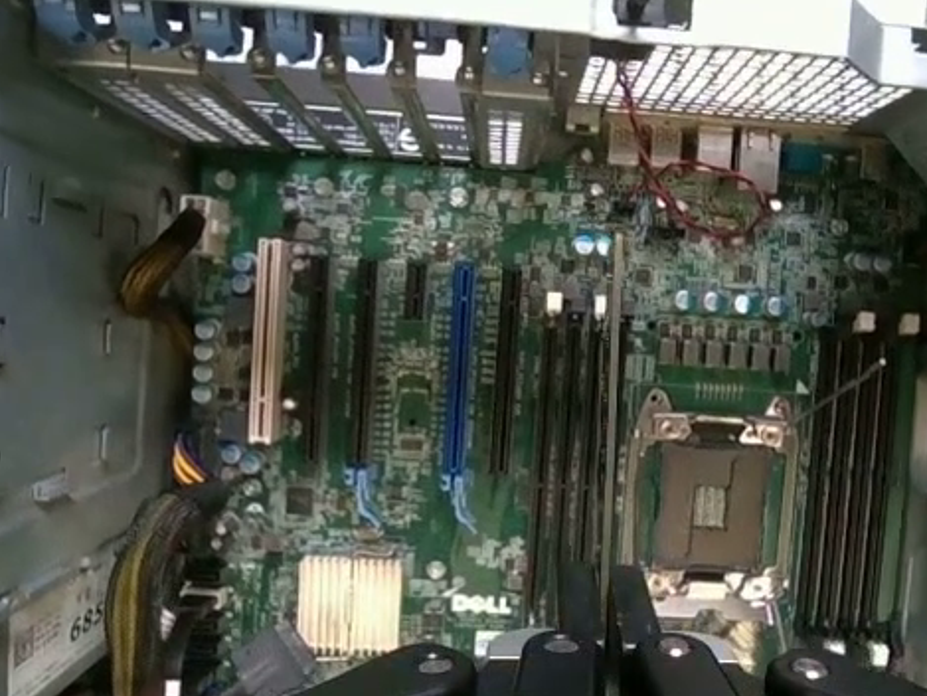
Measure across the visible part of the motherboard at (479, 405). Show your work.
Actual size ~ 27.9 cm
Edges: (192, 411), (816, 400)
Size in the image = sqrt((816 - 192)**2 + (411 - 400)**2) = 624 px
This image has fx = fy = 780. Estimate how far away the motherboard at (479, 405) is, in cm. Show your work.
Depth = focal length * actual size / size in the image = 780 * 27.9 / 624 = 34.9 cm
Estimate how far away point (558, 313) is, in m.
0.344
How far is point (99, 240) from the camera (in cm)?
27.2
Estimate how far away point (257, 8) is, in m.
0.201
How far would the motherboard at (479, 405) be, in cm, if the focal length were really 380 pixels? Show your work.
Depth = focal length * actual size / size in the image = 380 * 27.9 / 624 = 17.0 cm
